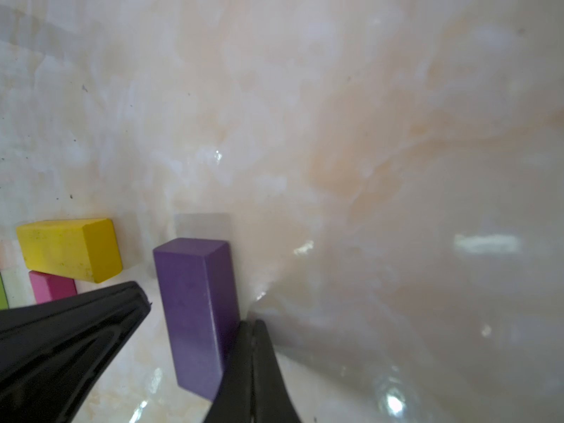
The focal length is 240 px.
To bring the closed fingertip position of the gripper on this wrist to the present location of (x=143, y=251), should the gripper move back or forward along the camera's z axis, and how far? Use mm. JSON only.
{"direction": "forward", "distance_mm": 24}

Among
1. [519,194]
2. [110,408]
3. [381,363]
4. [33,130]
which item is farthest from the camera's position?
[110,408]

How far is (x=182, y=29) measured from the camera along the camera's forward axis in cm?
8.6

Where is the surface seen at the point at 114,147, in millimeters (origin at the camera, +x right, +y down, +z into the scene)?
(-87, -31, 113)

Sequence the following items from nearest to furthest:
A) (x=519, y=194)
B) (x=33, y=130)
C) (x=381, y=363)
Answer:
(x=519, y=194), (x=381, y=363), (x=33, y=130)

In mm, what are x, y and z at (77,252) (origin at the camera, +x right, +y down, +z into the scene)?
(-110, 20, 116)

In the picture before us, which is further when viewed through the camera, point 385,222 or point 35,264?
point 35,264

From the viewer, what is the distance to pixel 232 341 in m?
0.091

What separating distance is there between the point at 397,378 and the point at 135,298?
97 millimetres

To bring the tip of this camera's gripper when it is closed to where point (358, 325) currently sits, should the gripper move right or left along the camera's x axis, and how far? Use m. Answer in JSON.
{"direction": "right", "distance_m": 0.035}

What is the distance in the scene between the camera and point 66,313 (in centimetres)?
7.5

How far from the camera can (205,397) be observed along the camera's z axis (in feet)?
0.297

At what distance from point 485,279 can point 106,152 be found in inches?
6.35

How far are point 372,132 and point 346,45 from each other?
0.024 metres

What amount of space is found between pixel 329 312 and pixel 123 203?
0.113 m

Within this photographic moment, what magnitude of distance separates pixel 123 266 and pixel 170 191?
61mm

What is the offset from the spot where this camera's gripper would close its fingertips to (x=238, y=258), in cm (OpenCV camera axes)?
(-0.9, -2.9, 0.2)

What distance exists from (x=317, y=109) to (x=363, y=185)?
0.086 ft

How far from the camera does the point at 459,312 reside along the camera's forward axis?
73 mm

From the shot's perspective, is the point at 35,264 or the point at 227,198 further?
the point at 35,264

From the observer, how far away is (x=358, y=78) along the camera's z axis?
0.069 m

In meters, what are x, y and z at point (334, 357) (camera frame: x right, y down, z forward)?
(0.019, 0.050, 0.091)

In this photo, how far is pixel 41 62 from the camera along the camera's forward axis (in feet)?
0.407

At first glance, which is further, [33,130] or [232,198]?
[33,130]

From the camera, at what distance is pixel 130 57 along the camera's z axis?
98mm

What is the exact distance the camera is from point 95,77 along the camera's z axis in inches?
4.30

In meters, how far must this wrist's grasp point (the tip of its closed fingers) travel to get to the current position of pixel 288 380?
0.022
